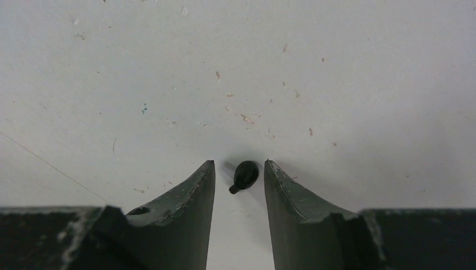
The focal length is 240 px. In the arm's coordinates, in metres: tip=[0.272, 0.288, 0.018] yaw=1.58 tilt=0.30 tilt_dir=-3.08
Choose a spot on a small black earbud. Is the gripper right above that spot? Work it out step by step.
Small black earbud: at (247, 172)
Where the gripper would land: (239, 158)
Error right in the image ≈ 0.005 m
Error up in the image ≈ -0.006 m
Image right, in the arm's axes = (cos(yaw), sin(yaw)) = (cos(1.58), sin(1.58)) = (-0.009, 1.000)
Image up, in the arm's axes = (-sin(yaw), cos(yaw)) = (-1.000, -0.009)
Move = error right · image right + error up · image up = 0.005 · (-0.009, 1.000) + (-0.006) · (-1.000, -0.009) = (0.006, 0.005) m
Goal = tip + move = (0.272, 0.288) + (0.006, 0.005) = (0.278, 0.293) m
Length of the move = √(0.006² + 0.005²) = 0.008 m
Lined up (within 0.02 m)? 0.008 < 0.02, so yes
